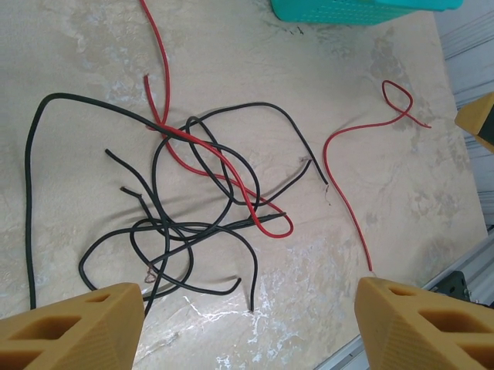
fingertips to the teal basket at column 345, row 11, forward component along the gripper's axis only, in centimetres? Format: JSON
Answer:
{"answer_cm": 32.5}
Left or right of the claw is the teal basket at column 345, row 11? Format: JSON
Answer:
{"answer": "right"}
